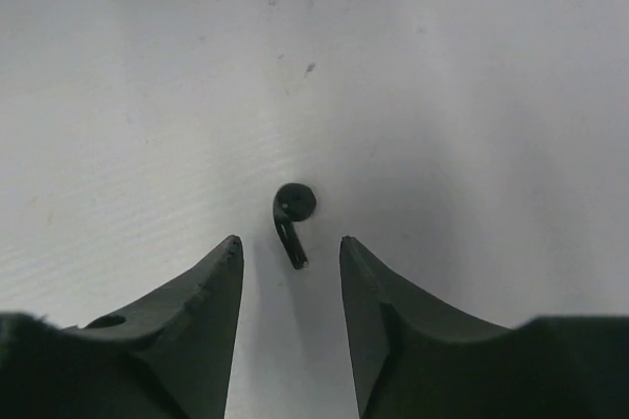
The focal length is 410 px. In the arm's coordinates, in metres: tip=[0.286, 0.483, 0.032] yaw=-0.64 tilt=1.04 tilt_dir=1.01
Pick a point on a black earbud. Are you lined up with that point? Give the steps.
Black earbud: pixel (295, 203)
Where the gripper would land if it went straight down: (294, 246)
Error right in the image ≈ 0.001 m
Error up in the image ≈ 0.016 m
Image right, in the arm's axes = (cos(yaw), sin(yaw)) = (cos(-0.64), sin(-0.64)) = (0.802, -0.597)
Image up, in the arm's axes = (-sin(yaw), cos(yaw)) = (0.597, 0.802)
Move = error right × image right + error up × image up = 0.001 × (0.802, -0.597) + 0.016 × (0.597, 0.802) = (0.010, 0.012) m
Target = tip + move = (0.286, 0.483) + (0.010, 0.012) = (0.296, 0.495) m
Distance to move = √(0.010² + 0.012²) = 0.016 m
Lined up (within 0.02 m)? 0.016 < 0.02, so yes
